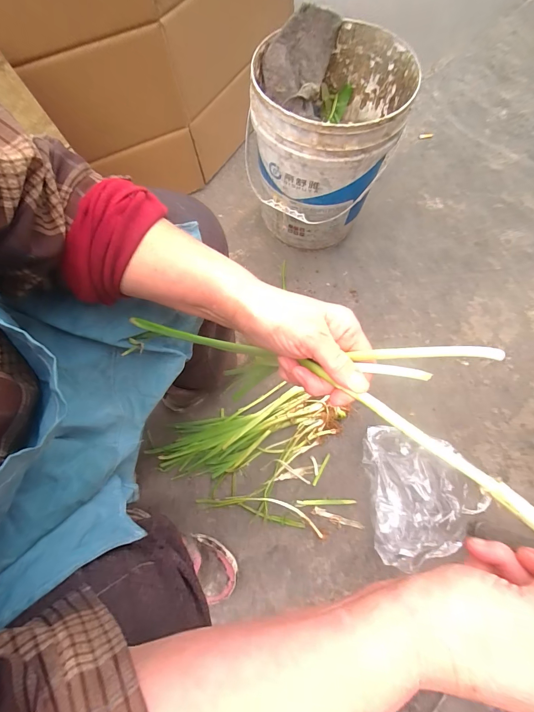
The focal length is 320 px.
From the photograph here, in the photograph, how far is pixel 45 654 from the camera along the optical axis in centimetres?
20.2

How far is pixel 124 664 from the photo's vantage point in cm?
19.8

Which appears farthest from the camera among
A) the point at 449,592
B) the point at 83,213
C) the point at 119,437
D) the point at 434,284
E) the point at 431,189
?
the point at 431,189

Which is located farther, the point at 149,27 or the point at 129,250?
the point at 149,27

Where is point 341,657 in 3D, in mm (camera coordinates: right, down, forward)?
(38, 153, 182)

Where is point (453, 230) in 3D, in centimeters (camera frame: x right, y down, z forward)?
(51.4, -35.2, 87.6)

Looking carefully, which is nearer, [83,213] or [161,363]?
[83,213]

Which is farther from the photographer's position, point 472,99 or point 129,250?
point 472,99

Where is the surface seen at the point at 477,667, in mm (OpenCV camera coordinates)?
(99, 145, 169)

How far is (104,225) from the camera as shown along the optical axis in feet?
0.801

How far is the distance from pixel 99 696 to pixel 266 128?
70.7 cm

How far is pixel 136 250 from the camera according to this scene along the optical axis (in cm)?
24.9

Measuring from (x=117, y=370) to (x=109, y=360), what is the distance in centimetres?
2.1

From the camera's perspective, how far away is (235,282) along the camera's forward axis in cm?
24.9

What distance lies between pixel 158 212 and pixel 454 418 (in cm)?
73.9

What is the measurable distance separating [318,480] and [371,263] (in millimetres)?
547

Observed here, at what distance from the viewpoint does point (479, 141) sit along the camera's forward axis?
38.38 inches

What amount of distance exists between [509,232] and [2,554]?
118.5 cm

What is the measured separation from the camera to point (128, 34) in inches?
21.35

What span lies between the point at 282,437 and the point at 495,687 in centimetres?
56.1

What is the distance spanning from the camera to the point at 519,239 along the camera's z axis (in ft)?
2.871

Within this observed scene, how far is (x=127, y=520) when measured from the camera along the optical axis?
35.6 cm

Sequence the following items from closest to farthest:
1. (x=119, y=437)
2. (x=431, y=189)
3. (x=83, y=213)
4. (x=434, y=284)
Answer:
1. (x=83, y=213)
2. (x=119, y=437)
3. (x=434, y=284)
4. (x=431, y=189)
